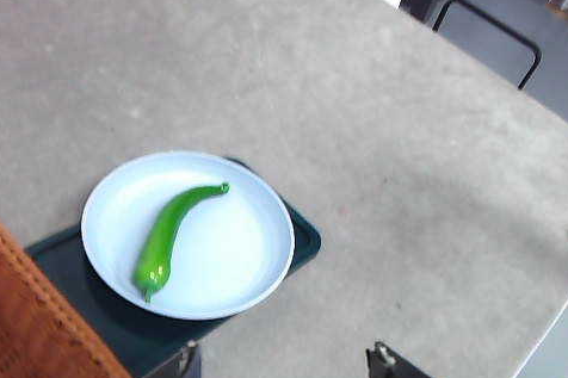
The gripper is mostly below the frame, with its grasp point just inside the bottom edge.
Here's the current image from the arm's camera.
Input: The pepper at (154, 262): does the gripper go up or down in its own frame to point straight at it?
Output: Shift down.
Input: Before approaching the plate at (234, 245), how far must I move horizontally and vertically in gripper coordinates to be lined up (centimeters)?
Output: Move the gripper 5.3 cm left and 11.3 cm down.
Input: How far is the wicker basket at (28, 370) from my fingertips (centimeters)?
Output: About 35.4 cm.
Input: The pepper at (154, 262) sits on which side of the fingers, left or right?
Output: left
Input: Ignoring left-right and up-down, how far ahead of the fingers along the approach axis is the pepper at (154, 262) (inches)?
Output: 13.4 in.
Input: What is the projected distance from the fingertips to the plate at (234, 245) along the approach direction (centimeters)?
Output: Still 40.0 cm.
